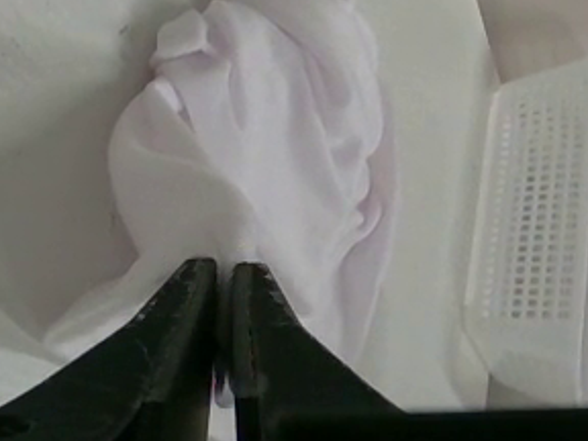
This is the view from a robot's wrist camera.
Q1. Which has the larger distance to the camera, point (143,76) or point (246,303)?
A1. point (143,76)

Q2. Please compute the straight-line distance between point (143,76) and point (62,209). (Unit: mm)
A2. 63

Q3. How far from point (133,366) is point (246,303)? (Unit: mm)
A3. 28

